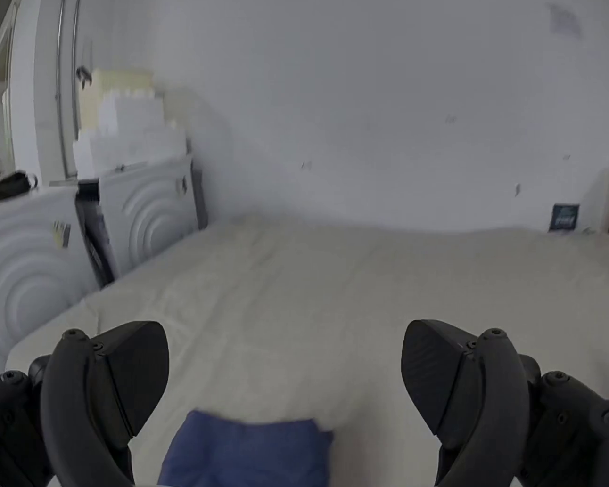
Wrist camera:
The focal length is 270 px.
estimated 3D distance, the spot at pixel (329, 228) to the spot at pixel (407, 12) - 1000mm.
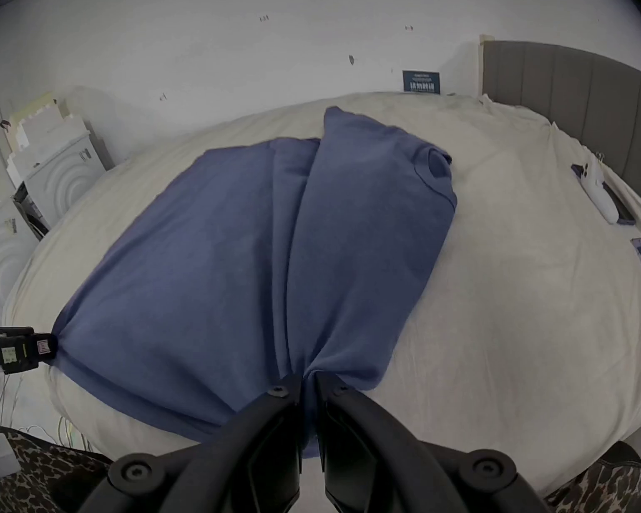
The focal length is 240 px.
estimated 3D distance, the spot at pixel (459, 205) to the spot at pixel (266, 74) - 1084mm.
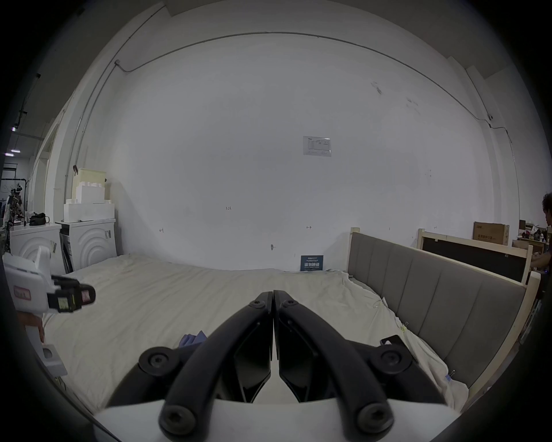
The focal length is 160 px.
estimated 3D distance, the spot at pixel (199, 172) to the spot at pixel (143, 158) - 721mm.
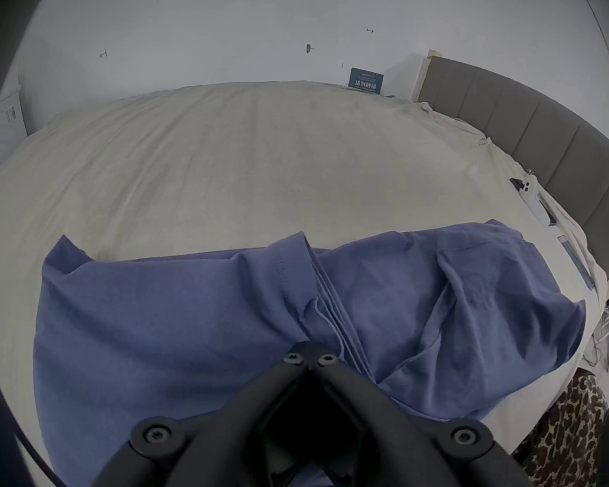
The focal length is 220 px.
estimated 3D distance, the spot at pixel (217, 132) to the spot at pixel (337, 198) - 225mm.
